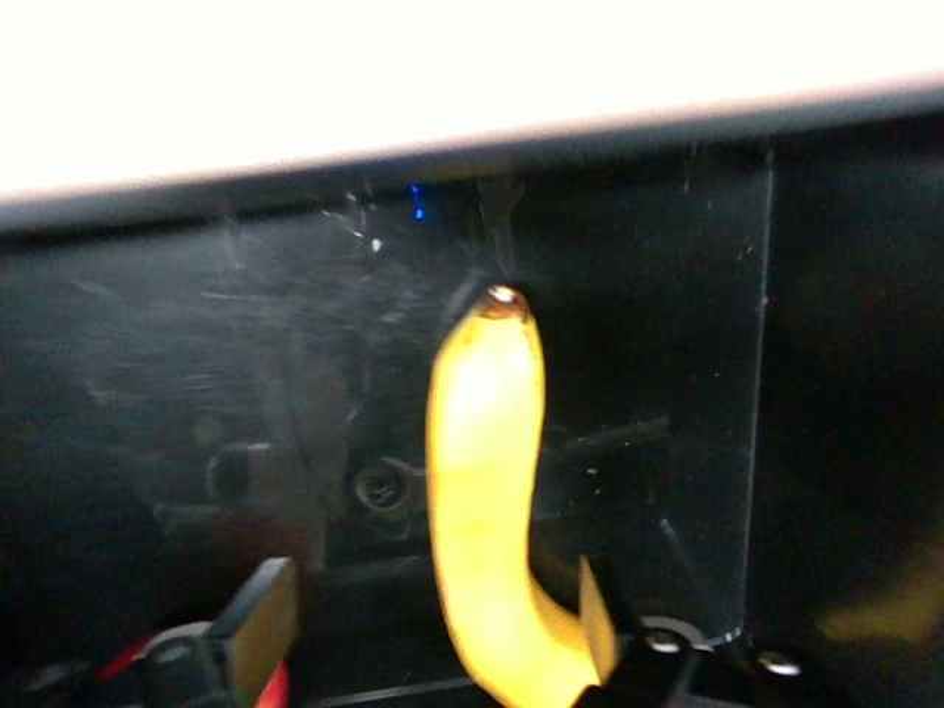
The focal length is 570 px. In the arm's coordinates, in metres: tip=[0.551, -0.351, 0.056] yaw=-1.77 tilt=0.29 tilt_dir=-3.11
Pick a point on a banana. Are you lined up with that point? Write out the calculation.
Banana: at (484, 487)
Spot straight below the gripper: (439, 511)
Error right in the image ≈ 0.014 m
Error up in the image ≈ 0.009 m
Image right, in the arm's axes = (cos(yaw), sin(yaw)) = (cos(-1.77), sin(-1.77)) = (-0.198, -0.980)
Image up, in the arm's axes = (-sin(yaw), cos(yaw)) = (0.980, -0.198)
Move = error right · image right + error up · image up = 0.014 · (-0.198, -0.980) + 0.009 · (0.980, -0.198) = (0.006, -0.016) m
Target = tip + move = (0.551, -0.351) + (0.006, -0.016) = (0.557, -0.367) m
Distance to move = √(0.006² + (-0.016)²) = 0.017 m
Lined up (within 0.02 m)? 0.017 < 0.02, so yes
